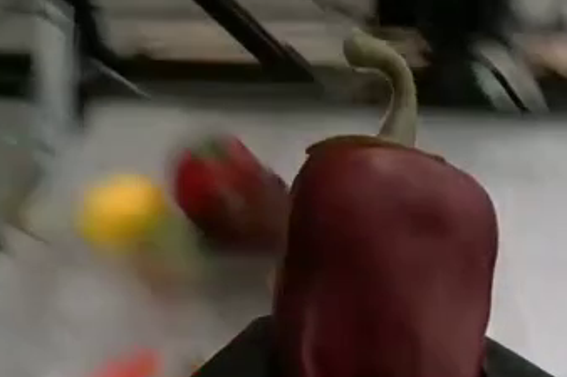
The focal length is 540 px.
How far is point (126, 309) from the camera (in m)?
0.38
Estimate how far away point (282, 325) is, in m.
0.08
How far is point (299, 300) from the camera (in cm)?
8.3
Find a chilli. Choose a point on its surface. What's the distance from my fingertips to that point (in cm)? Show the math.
Where the fingertips would meet: at (356, 343), depth: about 10.9 cm
Chilli: at (386, 332), depth: about 7.8 cm
Ahead = object depth - fingertip depth = 7.8 - 10.9 = -3.1 cm
Right of the fingertips: about 0.1 cm
Down from the fingertips: about -0.7 cm
Straight-line distance = sqrt(ahead^2 + right^2 + down^2) = sqrt((-3.1)^2 + 0.1^2 + (-0.7)^2) = 3.2 cm
